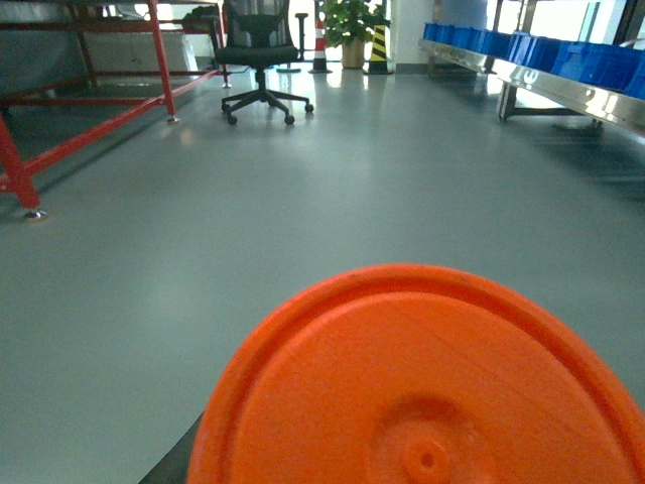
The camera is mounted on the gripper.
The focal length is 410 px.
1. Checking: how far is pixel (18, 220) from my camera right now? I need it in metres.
1.4
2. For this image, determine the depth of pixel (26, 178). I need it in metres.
1.4
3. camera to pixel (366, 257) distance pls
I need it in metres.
1.2
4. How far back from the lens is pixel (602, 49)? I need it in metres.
1.6
